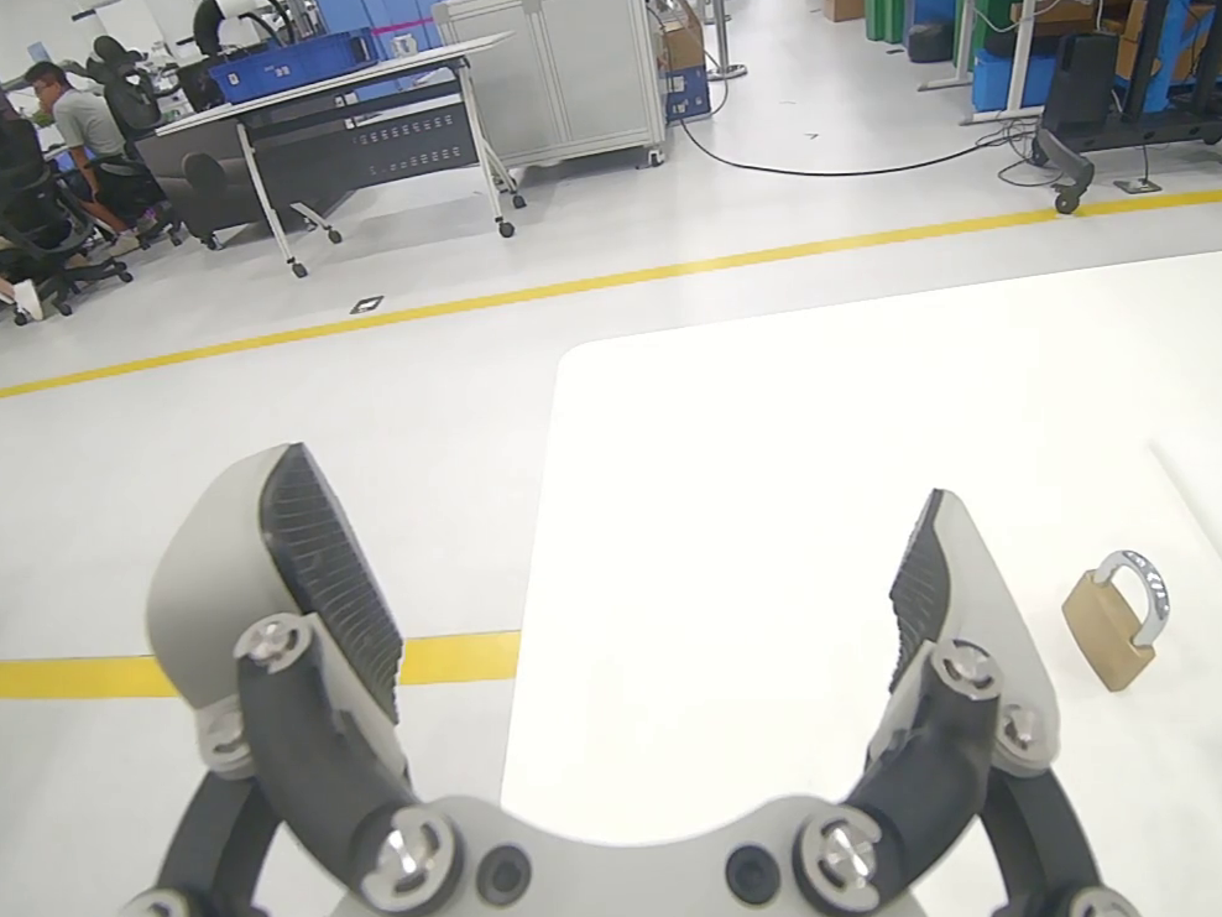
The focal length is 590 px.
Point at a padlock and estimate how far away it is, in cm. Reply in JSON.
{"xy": [1117, 618], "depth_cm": 25.0}
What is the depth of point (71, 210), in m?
3.385
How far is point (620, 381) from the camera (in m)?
0.476
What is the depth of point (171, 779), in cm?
105.8
